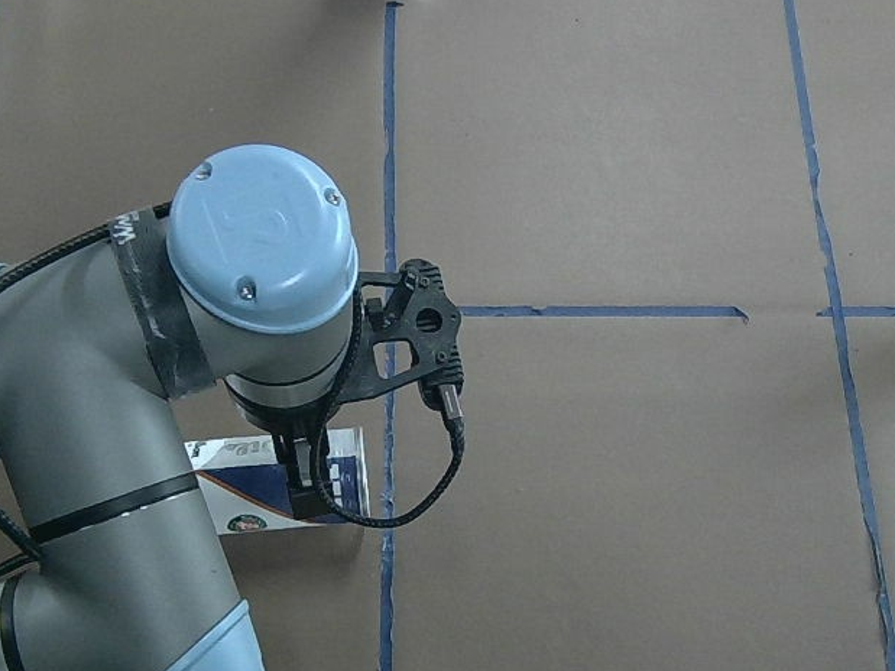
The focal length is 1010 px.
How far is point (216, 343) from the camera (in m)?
0.433
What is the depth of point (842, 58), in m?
0.994
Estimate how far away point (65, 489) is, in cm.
41.3
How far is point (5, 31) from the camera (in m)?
0.992
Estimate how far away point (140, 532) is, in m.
0.417
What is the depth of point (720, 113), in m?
0.977
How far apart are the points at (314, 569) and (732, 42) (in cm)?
66.3
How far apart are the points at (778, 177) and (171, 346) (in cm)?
71.5
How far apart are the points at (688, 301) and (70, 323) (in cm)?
62.6
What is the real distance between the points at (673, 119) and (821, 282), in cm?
21.5
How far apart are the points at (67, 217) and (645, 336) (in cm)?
53.7
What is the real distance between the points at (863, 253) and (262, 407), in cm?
63.2
